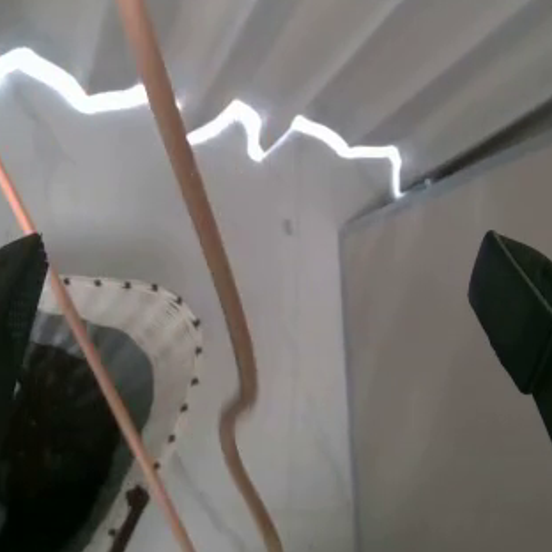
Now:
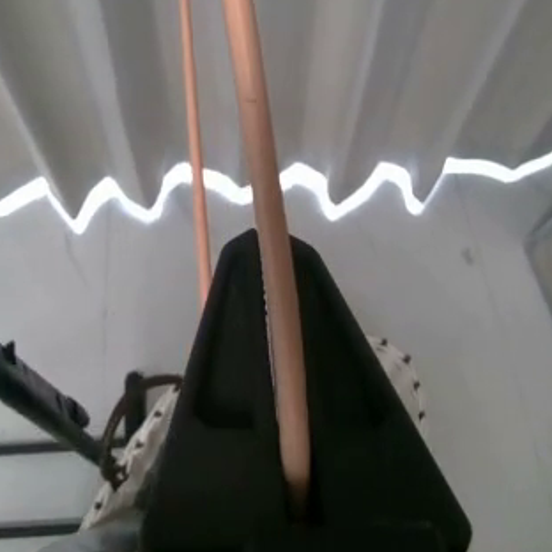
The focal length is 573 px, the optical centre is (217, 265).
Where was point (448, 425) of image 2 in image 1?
[223, 380]
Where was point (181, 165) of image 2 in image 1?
[22, 50]
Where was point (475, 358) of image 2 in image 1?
[265, 323]
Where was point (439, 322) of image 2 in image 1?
[243, 282]
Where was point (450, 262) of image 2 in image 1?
[270, 227]
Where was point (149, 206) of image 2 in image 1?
out of view
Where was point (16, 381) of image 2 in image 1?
out of view
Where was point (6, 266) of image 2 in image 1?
out of view
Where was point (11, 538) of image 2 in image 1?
out of view
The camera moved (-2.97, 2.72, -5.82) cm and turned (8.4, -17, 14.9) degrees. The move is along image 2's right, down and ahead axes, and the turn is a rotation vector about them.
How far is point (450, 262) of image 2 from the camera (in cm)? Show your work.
Match in image 1: (270, 227)
Lens distortion: small
With the camera's turn undone = (270, 227) rotated by (-8.4, 17, -14.9) degrees = (448, 275)
Parallax in y = 275 - 262 = 13 px
Pixels from centre = 275 - 265 = 10 px
Depth = (focal length * move down - pixels from centre * move ahead) / parallax = (573 * 2.72 - 10 * (-5.82)) / 13 = (1558.56 - (-58.2)) / 13 = 1616.76 / 13 = 124.4 cm
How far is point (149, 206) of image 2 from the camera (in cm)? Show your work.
Match in image 1: out of view, so can't triangulate
Depth by eye ~ 129.5 cm
